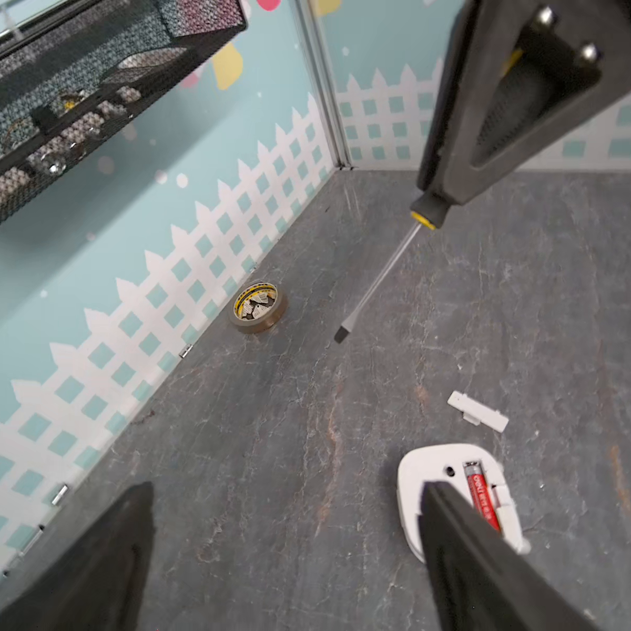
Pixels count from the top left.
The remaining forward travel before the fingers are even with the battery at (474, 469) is 15.5 cm.
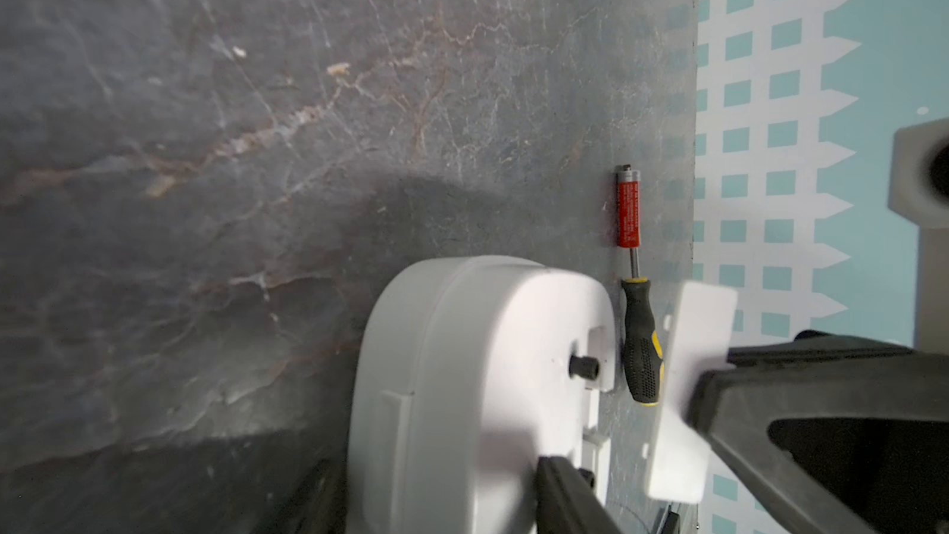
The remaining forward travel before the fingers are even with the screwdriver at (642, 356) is 15.5 cm.
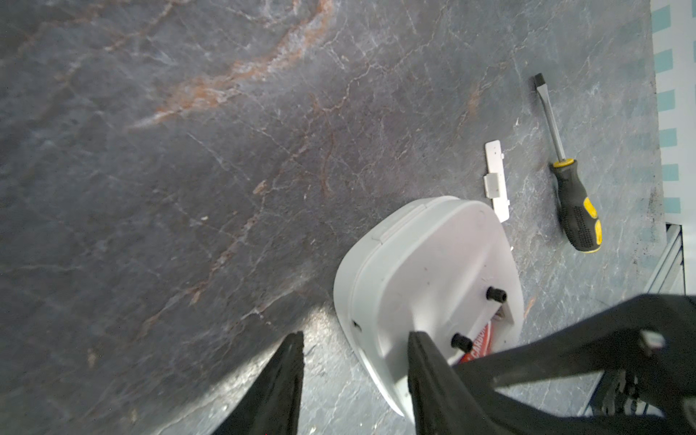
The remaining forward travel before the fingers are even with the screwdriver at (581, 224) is 12.5 cm.
